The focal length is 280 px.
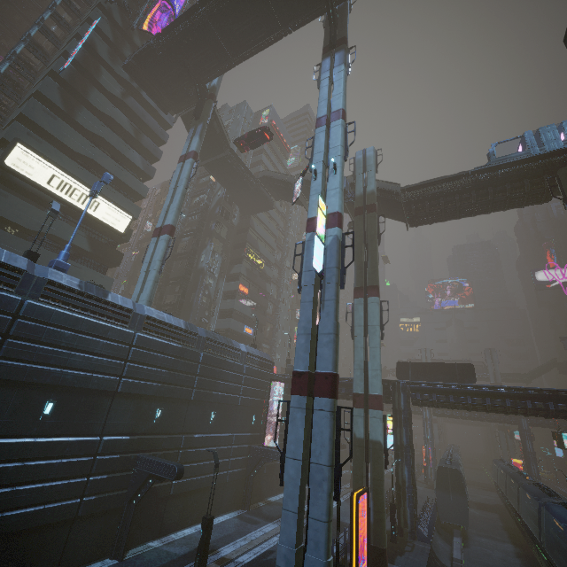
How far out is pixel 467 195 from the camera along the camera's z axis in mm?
26750

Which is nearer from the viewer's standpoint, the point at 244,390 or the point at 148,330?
the point at 148,330

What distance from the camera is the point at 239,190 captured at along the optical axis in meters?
43.6

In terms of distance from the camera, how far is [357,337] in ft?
78.4

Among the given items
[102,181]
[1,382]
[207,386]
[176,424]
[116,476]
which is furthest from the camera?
[207,386]

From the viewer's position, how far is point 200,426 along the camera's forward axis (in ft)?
73.1

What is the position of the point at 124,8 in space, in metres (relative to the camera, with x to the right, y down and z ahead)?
(-17.36, -30.03, 30.95)

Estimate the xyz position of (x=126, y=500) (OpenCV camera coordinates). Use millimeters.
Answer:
(-9109, 12599, 16422)

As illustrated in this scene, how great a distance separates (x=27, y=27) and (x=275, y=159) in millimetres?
47045

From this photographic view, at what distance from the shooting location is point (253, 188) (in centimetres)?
4291

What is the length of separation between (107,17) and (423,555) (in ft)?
194

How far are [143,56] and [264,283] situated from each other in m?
33.4

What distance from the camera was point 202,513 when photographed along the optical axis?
70.7 feet

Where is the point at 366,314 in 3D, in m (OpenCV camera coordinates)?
(7.06, 2.68, 24.16)

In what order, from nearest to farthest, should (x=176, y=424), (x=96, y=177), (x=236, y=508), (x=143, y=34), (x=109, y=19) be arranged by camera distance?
(x=176, y=424), (x=236, y=508), (x=96, y=177), (x=109, y=19), (x=143, y=34)

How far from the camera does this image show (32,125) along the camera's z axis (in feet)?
81.5

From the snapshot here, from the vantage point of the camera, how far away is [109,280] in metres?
28.6

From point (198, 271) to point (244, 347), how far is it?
51.3 feet

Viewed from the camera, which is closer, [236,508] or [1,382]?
[1,382]

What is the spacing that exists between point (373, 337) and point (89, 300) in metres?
20.1

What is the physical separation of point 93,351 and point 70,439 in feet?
14.6

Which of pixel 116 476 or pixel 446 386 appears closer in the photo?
pixel 116 476

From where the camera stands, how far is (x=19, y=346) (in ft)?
43.3
